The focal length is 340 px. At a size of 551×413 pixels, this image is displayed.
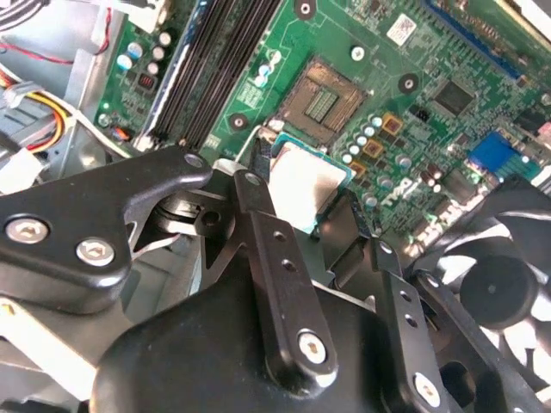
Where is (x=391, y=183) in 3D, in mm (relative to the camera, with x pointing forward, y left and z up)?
(232, -79, 14)

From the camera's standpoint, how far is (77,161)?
24.2 centimetres

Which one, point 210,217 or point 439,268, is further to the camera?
point 439,268

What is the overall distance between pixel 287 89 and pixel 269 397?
0.18m

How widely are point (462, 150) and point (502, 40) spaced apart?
0.09m

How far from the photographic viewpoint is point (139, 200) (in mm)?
85

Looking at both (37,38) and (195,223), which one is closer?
(195,223)

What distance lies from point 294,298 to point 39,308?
0.05 metres

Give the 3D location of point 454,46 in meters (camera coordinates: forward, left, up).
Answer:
(0.191, -0.102, 0.089)

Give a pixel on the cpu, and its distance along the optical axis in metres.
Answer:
(306, 184), 0.151 metres

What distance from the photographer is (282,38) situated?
0.19 meters

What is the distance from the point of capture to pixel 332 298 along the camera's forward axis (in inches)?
3.56

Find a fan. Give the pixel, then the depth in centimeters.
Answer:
[499, 285], 15.8 centimeters

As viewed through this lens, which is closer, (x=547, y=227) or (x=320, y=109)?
(x=547, y=227)

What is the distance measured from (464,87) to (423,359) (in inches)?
7.21

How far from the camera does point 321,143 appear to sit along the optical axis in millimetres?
222

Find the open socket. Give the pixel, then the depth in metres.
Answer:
(323, 103), 0.208 metres

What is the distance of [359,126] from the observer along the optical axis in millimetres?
217

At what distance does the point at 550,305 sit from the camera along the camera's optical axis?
14.3 centimetres

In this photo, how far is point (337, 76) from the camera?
0.651 ft
